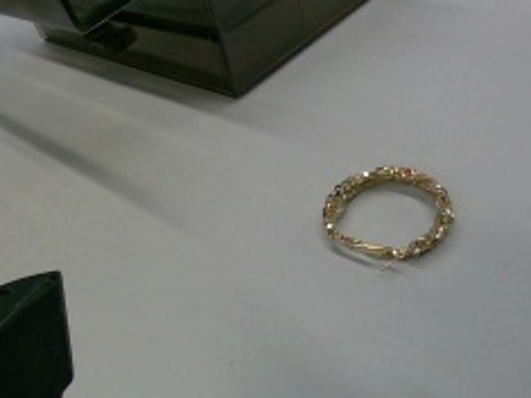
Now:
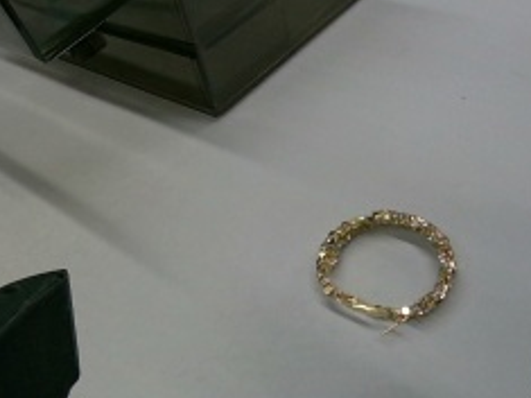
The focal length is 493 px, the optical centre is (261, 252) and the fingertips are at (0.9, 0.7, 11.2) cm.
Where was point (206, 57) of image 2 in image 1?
[227, 39]
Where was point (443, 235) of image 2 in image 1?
[441, 186]
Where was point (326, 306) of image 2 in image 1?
[330, 249]
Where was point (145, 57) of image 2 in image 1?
[172, 46]
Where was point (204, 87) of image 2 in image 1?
[225, 69]
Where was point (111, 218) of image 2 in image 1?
[137, 183]
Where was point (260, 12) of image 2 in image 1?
[278, 3]
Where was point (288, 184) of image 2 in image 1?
[299, 150]
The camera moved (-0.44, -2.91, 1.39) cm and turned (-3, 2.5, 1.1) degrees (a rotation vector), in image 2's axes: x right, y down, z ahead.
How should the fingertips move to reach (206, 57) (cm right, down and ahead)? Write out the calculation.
In image 1: (227, 39)
Lens distortion: small
With the camera's turn undone = (227, 39) rotated by (3, -2.5, -1.1) degrees = (200, 8)
Shift in y = 8 - 57 = -49 px
Pixels from centre = 8 - 252 = -244 px
Depth = (focal length · move down - pixels from centre · move ahead) / shift = (493 · (-2.91) - (-244) · 1.39) / (-49) = (-1434.63 - (-339.16)) / (-49) = -1095.47 / (-49) = 22.4 cm
Right of the camera = (x - centre x) · depth / focal length = (206 - 261) · 22.4 / 493 = -2.5 cm
Down from the camera = (y - centre y) · depth / focal length = (57 - 252) · 22.4 / 493 = -8.9 cm
Offset = (right, down, depth) - fingertips = (-2.5, -8.9, 22.4) - (0.9, 0.7, 11.2) = (-3.4, -9.6, 11.2) cm
Is that point where the fingertips would close? no
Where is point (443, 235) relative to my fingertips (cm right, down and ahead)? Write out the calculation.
In image 1: (441, 186)
Lens distortion: small
With the camera's turn undone = (441, 186) rotated by (3, -2.5, -1.1) degrees = (417, 157)
Shift in y = 157 - 235 = -78 px
Pixels from centre = 157 - 252 = -95 px
Depth = (focal length · move down - pixels from centre · move ahead) / shift = (493 · (-2.91) - (-95) · 1.39) / (-78) = (-1434.63 - (-132.05)) / (-78) = -1302.58 / (-78) = 16.7 cm
Right of the camera = (x - centre x) · depth / focal length = (443 - 261) · 16.7 / 493 = 6.2 cm
Down from the camera = (y - centre y) · depth / focal length = (235 - 252) · 16.7 / 493 = -0.6 cm
Offset = (right, down, depth) - fingertips = (6.2, -0.6, 16.7) - (0.9, 0.7, 11.2) = (5.3, -1.3, 5.5) cm
Is that point where the fingertips would close? no
